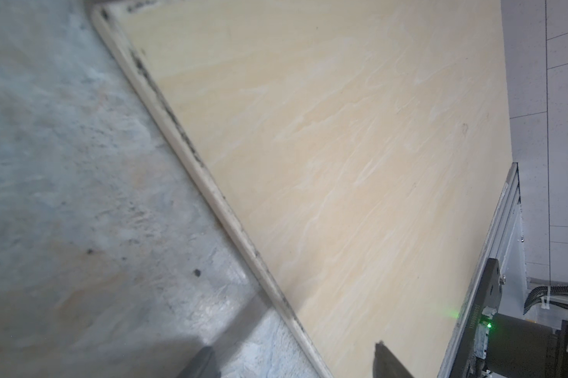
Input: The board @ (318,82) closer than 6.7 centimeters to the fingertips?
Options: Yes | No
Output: No
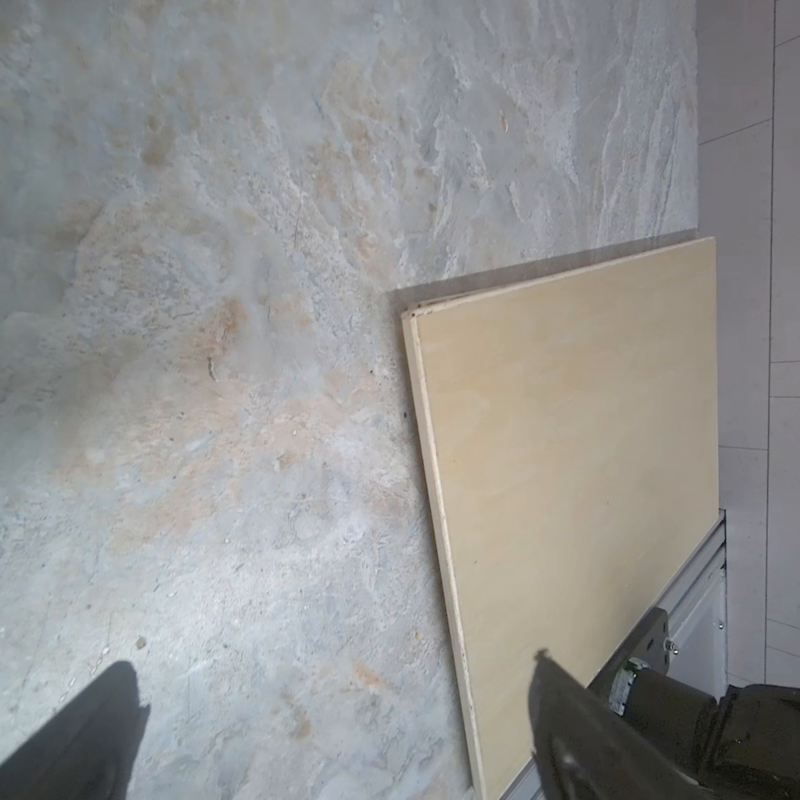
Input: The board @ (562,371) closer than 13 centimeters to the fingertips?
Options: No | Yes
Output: No
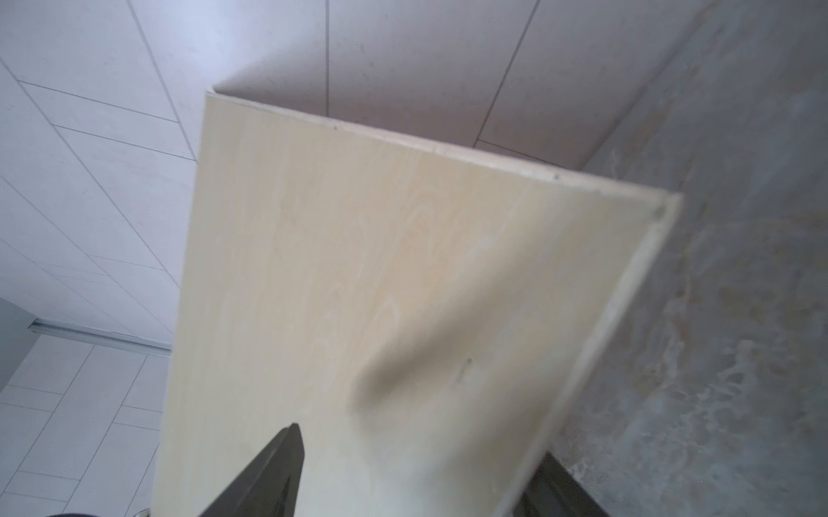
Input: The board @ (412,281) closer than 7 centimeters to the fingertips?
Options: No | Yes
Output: Yes
